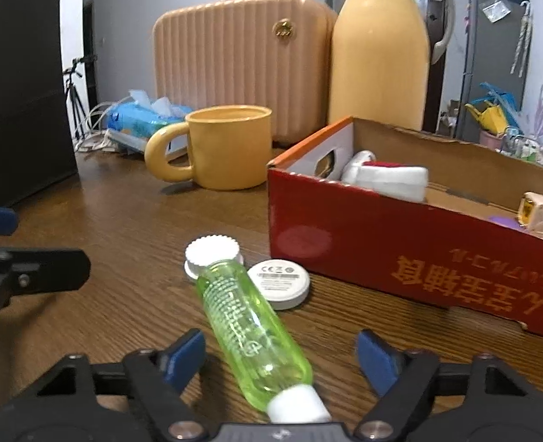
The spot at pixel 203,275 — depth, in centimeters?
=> 17.7 cm
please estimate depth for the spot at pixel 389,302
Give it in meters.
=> 0.196 m
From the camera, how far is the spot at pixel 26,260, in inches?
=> 3.9 in
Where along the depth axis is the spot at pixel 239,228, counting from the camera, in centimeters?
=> 28.0 cm
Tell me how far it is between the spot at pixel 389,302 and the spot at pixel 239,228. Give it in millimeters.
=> 142 mm
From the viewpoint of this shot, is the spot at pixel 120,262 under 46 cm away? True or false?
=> true
